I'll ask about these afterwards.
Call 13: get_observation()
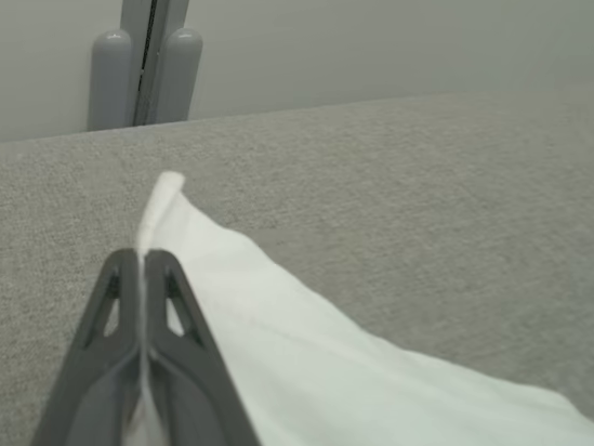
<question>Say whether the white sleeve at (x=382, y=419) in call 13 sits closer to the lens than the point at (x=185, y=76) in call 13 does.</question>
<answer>Yes.</answer>
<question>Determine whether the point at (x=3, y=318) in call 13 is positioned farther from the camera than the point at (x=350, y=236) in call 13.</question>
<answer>No.</answer>
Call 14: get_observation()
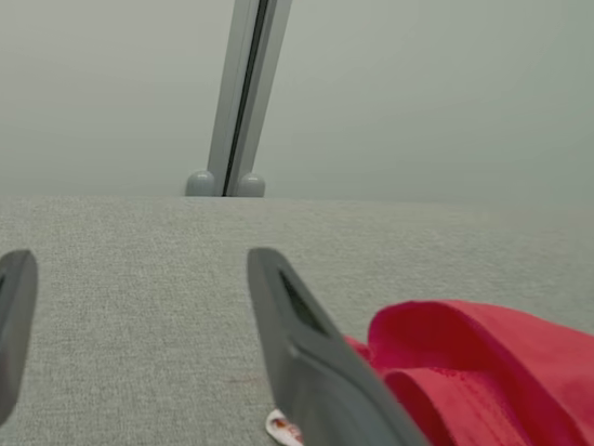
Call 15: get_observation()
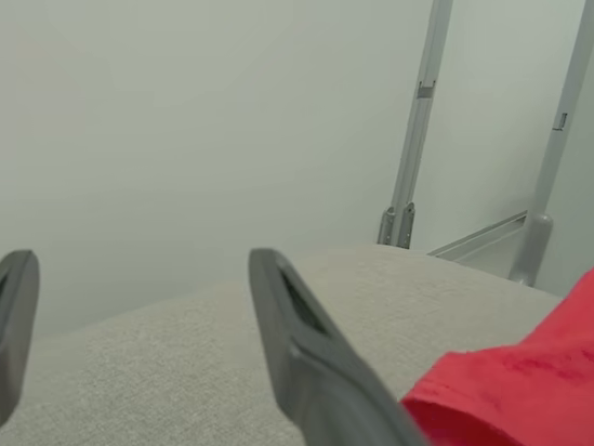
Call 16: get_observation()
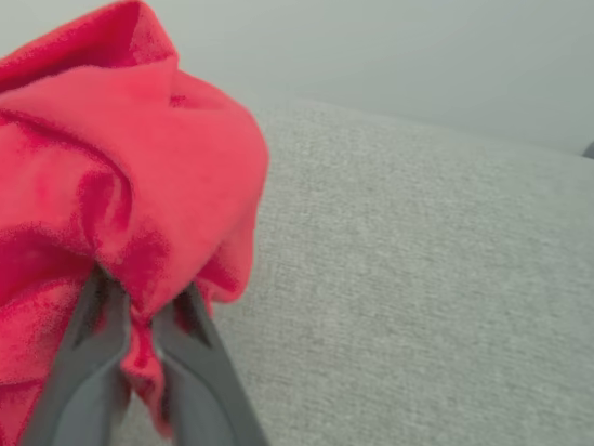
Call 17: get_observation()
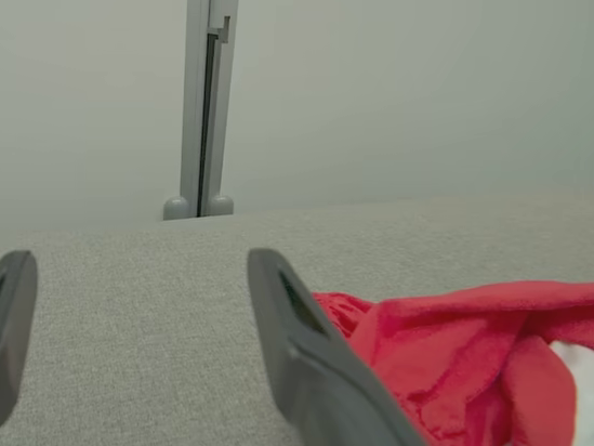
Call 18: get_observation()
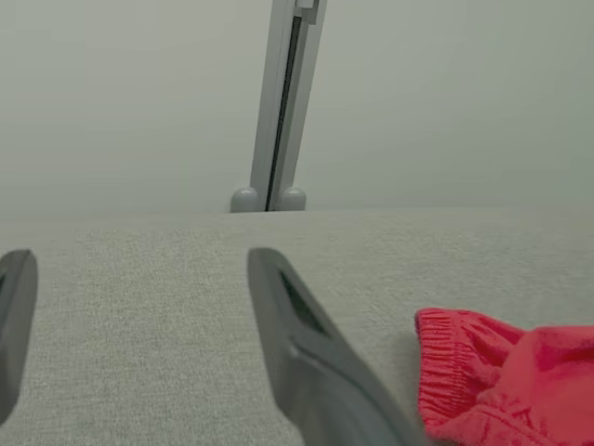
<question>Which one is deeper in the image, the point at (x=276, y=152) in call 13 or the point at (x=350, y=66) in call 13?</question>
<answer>The point at (x=350, y=66) in call 13.</answer>
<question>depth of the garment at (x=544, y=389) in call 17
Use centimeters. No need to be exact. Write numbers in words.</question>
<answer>Twenty-four centimetres.</answer>
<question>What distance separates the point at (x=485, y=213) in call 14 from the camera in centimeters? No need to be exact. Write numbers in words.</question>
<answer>Forty-eight centimetres.</answer>
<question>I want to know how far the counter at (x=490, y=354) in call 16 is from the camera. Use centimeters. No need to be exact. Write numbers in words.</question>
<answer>Twenty centimetres.</answer>
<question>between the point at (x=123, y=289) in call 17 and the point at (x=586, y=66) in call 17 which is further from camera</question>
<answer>The point at (x=586, y=66) in call 17.</answer>
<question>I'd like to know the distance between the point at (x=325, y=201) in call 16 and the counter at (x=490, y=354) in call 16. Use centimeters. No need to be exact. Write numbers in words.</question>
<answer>Nine centimetres.</answer>
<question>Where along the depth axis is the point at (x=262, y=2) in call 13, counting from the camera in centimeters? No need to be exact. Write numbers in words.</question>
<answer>Fifty-six centimetres.</answer>
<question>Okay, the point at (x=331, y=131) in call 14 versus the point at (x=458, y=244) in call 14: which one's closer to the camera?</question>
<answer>The point at (x=458, y=244) in call 14.</answer>
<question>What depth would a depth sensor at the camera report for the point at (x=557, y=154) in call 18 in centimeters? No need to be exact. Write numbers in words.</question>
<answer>Ninety-four centimetres.</answer>
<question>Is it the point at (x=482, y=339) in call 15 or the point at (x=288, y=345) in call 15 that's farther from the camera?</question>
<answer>The point at (x=482, y=339) in call 15.</answer>
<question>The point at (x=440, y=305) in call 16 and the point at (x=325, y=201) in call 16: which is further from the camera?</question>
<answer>The point at (x=325, y=201) in call 16.</answer>
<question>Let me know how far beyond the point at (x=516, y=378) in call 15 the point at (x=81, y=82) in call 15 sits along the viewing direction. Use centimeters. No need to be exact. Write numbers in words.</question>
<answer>Thirty-three centimetres.</answer>
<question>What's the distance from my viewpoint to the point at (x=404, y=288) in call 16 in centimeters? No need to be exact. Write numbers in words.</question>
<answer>Twenty-one centimetres.</answer>
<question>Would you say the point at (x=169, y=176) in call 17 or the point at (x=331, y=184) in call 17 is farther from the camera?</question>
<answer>The point at (x=331, y=184) in call 17.</answer>
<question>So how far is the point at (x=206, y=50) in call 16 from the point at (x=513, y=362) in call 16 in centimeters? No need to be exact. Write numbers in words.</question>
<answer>Fifty-five centimetres.</answer>
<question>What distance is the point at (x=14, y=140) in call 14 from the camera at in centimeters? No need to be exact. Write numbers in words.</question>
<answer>Sixty-one centimetres.</answer>
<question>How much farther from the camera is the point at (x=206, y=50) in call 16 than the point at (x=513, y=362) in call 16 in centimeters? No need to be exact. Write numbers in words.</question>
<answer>Forty-five centimetres.</answer>
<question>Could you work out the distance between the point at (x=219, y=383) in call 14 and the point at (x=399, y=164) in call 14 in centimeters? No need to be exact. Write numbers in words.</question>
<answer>Sixty-six centimetres.</answer>
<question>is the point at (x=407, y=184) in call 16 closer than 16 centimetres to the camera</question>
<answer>No.</answer>
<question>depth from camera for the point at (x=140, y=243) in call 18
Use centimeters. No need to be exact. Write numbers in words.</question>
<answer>Thirty-eight centimetres.</answer>
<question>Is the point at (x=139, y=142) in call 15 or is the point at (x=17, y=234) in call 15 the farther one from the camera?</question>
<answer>The point at (x=139, y=142) in call 15.</answer>
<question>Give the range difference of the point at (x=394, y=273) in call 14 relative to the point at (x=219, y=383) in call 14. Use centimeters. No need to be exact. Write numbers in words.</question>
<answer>Twelve centimetres.</answer>
